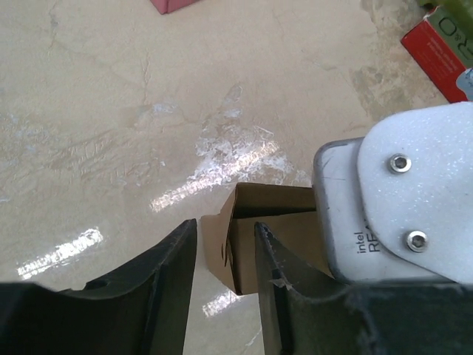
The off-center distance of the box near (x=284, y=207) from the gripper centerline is 3.7 centimeters right.
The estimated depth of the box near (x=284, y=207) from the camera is 19.0 centimeters.
